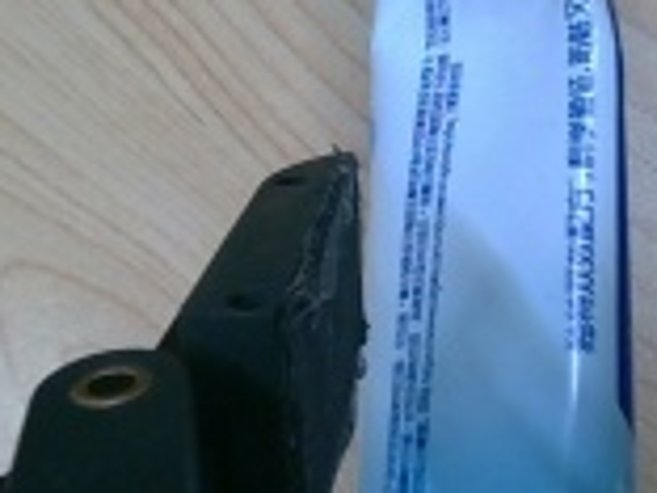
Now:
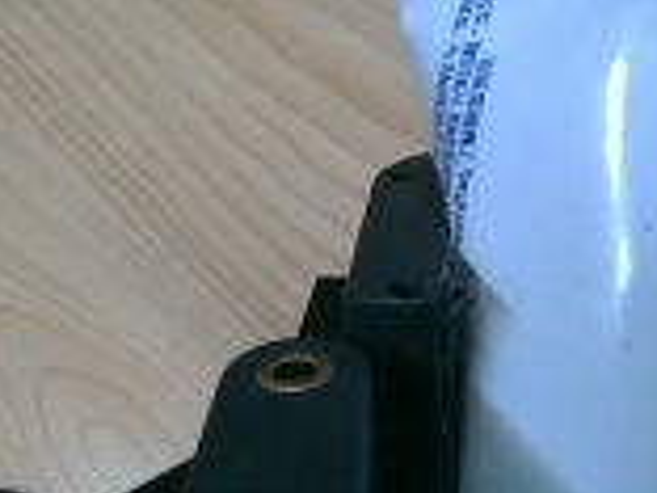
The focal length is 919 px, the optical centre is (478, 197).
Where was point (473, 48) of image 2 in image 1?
moved
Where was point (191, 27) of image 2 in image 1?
out of view
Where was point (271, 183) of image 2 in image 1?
[357, 26]
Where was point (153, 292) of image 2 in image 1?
[177, 164]
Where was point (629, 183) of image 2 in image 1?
moved
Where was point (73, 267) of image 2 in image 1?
[53, 117]
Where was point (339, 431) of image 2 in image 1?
on the gripper
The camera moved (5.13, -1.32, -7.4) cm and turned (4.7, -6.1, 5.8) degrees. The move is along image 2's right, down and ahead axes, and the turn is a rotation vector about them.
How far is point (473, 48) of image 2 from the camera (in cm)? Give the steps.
Match in image 1: it moved, so can't triangulate
Depth by eye ≈ 8.6 cm
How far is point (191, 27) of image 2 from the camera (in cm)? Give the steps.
Match in image 1: out of view, so can't triangulate
Depth by eye ≈ 29.4 cm
